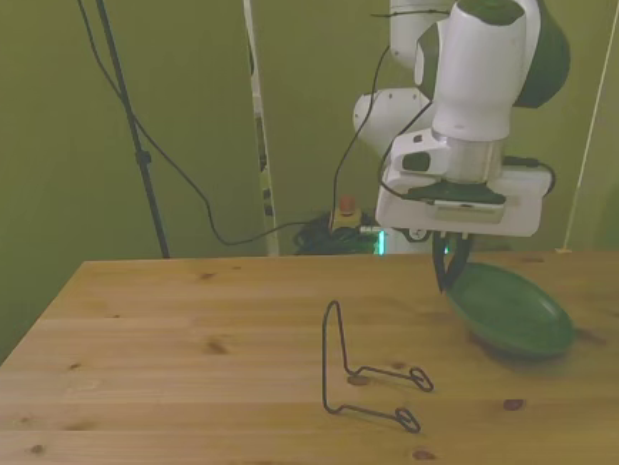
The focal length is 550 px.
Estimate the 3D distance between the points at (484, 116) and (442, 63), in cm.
7.0
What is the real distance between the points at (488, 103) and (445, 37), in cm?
8.2
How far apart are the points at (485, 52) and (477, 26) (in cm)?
2.5
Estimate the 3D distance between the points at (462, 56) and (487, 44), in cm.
2.5
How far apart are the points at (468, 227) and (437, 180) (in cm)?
7.7
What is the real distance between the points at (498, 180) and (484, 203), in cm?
3.2
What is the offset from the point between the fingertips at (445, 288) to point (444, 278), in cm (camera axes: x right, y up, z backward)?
-0.6, 1.3, 2.2
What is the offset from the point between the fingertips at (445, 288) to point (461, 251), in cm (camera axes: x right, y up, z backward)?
1.0, 4.6, 4.8
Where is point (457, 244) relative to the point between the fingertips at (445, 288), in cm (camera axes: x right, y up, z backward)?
0.3, 5.5, 5.3
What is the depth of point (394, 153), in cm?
63.7
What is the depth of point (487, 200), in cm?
65.5
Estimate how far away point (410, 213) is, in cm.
67.2
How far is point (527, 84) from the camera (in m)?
0.64
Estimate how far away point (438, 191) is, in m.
0.66
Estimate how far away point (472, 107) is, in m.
0.57
